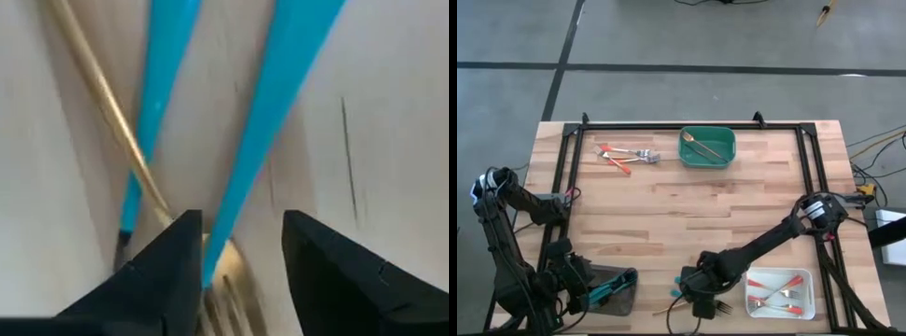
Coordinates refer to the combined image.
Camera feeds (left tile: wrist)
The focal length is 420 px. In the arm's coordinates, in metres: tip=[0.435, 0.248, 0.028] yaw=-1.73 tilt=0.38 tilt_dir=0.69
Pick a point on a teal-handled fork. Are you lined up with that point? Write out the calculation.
Teal-handled fork: at (282, 74)
Where the gripper would land: (265, 216)
Error right in the picture ≈ 0.004 m
Error up in the picture ≈ 0.042 m
Picture right, in the arm's axes = (cos(yaw), sin(yaw)) = (cos(-1.73), sin(-1.73)) = (-0.159, -0.987)
Picture up, in the arm's axes = (-sin(yaw), cos(yaw)) = (0.987, -0.159)
Move = error right × picture right + error up × picture up = 0.004 × (-0.159, -0.987) + 0.042 × (0.987, -0.159) = (0.041, -0.011) m
Goal = tip + move = (0.435, 0.248) + (0.041, -0.011) = (0.476, 0.237) m
Length of the move = √(0.041² + (-0.011)²) = 0.042 m
Lined up (within 0.02 m)? 0.042 ≥ 0.02, so no
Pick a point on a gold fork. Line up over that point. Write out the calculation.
Gold fork: at (93, 70)
Where the gripper would land: (265, 216)
Error right in the picture ≈ -0.055 m
Error up in the picture ≈ 0.045 m
Picture right, in the arm's axes = (cos(yaw), sin(yaw)) = (cos(-1.73), sin(-1.73)) = (-0.159, -0.987)
Picture up, in the arm's axes = (-sin(yaw), cos(yaw)) = (0.987, -0.159)
Move = error right × picture right + error up × picture up = -0.055 × (-0.159, -0.987) + 0.045 × (0.987, -0.159) = (0.053, 0.047) m
Goal = tip + move = (0.435, 0.248) + (0.053, 0.047) = (0.488, 0.295) m
Length of the move = √(0.053² + 0.047²) = 0.071 m
Lined up to begin with (within 0.02 m)? 0.071 ≥ 0.02, so no
